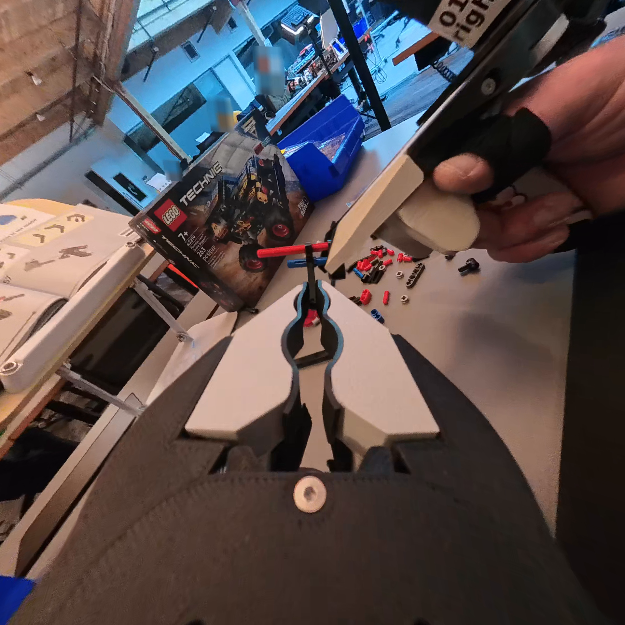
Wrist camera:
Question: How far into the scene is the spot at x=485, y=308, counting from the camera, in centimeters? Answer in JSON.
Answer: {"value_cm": 19.9}

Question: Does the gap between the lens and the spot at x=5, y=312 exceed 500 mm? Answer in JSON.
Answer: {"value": false}

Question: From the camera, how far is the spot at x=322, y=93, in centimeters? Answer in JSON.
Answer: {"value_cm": 251.5}

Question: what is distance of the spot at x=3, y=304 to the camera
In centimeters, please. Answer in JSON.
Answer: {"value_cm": 26.4}

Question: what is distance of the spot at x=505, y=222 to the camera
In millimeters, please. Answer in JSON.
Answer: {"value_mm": 150}

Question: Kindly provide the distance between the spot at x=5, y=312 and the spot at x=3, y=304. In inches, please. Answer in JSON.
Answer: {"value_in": 0.4}

